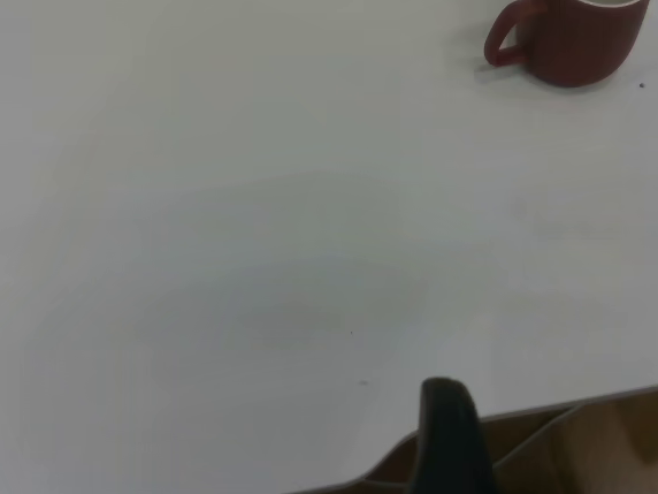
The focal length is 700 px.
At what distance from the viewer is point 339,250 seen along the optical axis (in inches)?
20.36

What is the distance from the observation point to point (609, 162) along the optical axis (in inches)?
21.83

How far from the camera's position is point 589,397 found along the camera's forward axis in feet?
1.545

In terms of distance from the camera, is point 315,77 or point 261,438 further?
point 315,77

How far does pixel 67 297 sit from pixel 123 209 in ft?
0.255

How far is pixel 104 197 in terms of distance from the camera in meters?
0.533

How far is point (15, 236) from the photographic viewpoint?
517 mm

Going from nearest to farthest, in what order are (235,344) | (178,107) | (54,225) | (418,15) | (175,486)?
(175,486) → (235,344) → (54,225) → (178,107) → (418,15)

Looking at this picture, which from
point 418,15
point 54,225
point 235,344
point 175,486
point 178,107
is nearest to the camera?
point 175,486

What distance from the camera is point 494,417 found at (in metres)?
0.465

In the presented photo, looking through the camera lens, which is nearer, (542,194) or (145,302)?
(145,302)

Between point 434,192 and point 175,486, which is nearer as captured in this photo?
point 175,486

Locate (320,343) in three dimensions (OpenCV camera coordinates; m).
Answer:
(-0.006, 0.067, 0.484)

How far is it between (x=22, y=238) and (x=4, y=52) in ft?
0.587

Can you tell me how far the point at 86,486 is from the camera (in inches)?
17.32

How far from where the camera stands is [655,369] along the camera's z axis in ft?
1.576

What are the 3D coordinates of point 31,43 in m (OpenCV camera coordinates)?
(-0.247, -0.169, 0.599)

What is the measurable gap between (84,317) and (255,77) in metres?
0.238

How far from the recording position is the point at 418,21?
61.7 centimetres

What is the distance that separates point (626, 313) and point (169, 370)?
0.320m

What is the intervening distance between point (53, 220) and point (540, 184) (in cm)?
36.6

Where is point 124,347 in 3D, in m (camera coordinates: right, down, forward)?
(-0.139, 0.068, 0.481)

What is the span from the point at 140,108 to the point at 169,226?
0.364 feet
